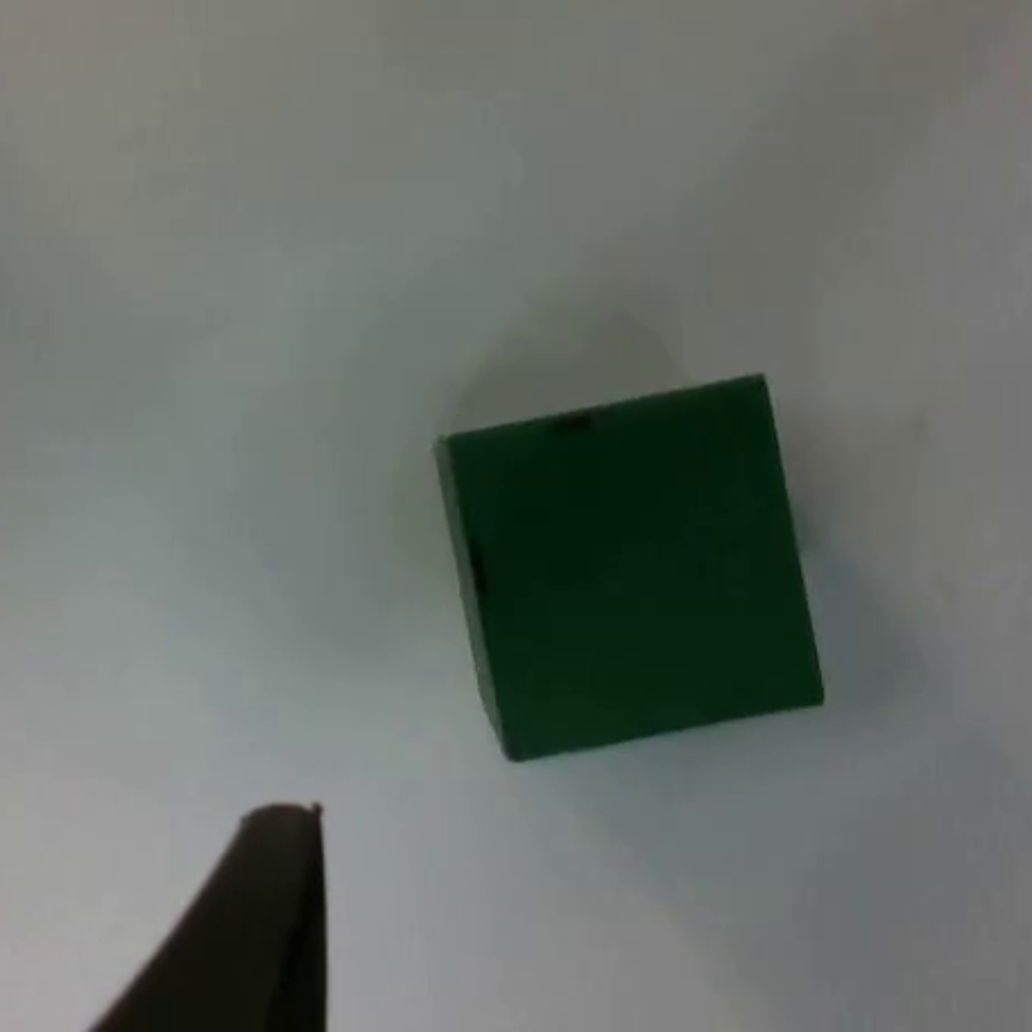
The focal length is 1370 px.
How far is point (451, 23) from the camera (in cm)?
25.0
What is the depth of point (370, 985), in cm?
25.7
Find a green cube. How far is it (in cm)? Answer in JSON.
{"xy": [630, 573], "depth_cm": 20.7}
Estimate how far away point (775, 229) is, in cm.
25.3
